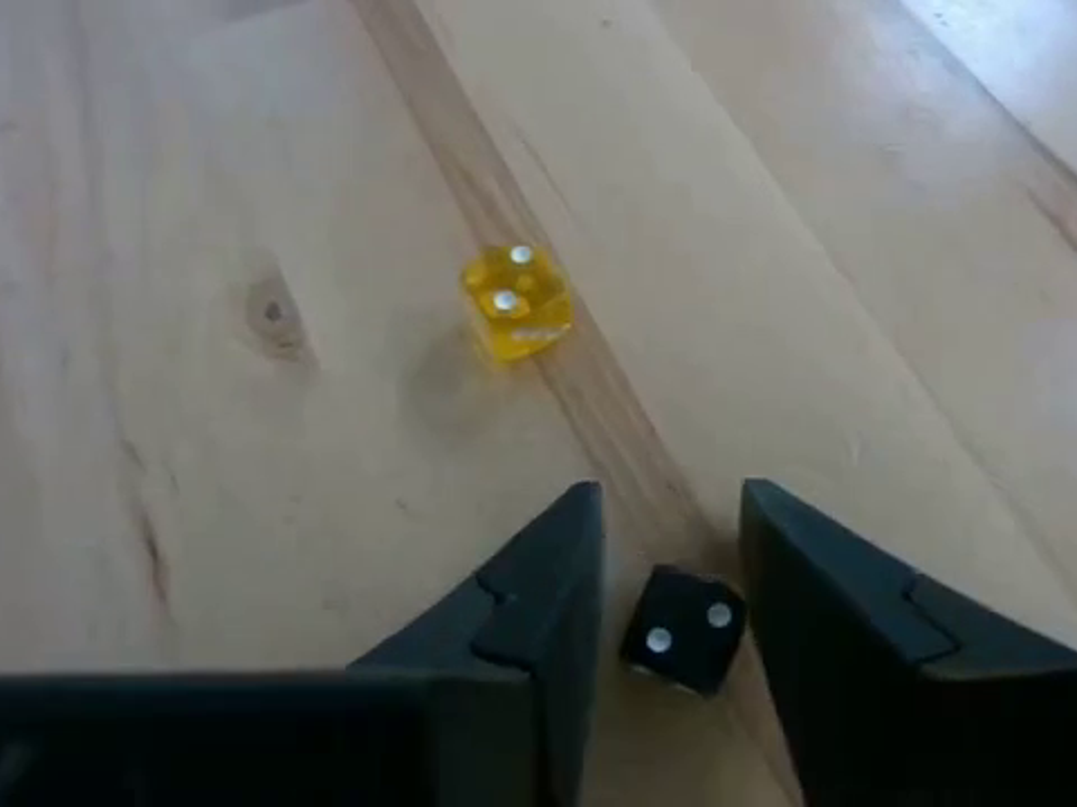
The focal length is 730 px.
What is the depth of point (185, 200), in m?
0.121
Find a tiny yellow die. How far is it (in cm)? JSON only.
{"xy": [512, 299], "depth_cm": 11.3}
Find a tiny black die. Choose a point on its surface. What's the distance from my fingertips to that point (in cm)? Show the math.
Where the fingertips would meet: pixel (685, 524), depth ≈ 10.9 cm
Tiny black die: pixel (683, 628), depth ≈ 9.6 cm
Forward = object depth - fingertip depth = 9.6 - 10.9 = -1.3 cm
Right of the fingertips ≈ -0.1 cm
Down from the fingertips ≈ 1.2 cm
Distance = √(forward² + right² + down²) = √((-1.3)² + (-0.1)² + 1.2²) = 1.8 cm
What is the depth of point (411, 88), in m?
0.132
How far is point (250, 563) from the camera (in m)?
0.101
